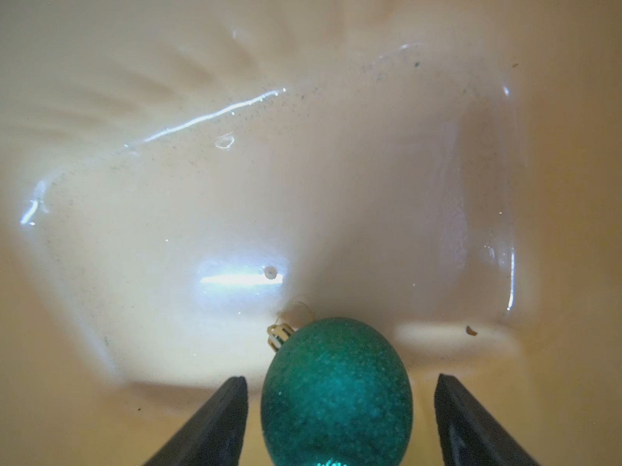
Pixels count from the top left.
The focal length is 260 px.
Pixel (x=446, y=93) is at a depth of 9.4 centimeters.
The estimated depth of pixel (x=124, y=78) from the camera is 10.0 centimeters.
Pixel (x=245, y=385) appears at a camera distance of 9.3 centimeters.
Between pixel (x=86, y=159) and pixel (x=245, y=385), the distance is 10.7 centimeters.
